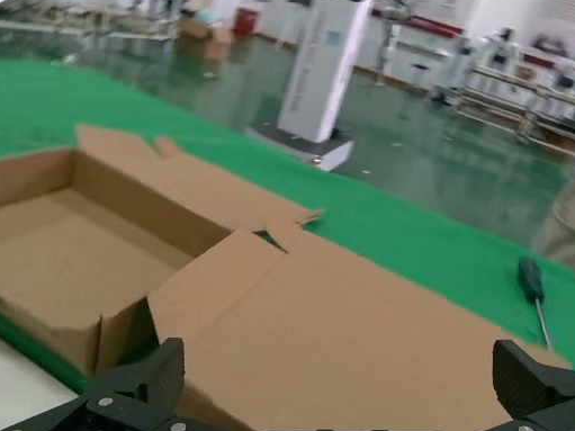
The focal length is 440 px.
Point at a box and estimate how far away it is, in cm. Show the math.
Location: (201, 41)
Opposite edges: (179, 34), (228, 47)
Apparent size = sqrt((228 - 179)^2 + (47 - 34)^2) = 51 px
Actual size: about 64.0 cm
Distance = focal length * actual size / apparent size = 440 * 64.0 / 51 = 552.2 cm
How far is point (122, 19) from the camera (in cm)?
518.0
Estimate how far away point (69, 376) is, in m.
0.310
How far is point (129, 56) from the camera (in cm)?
453.2
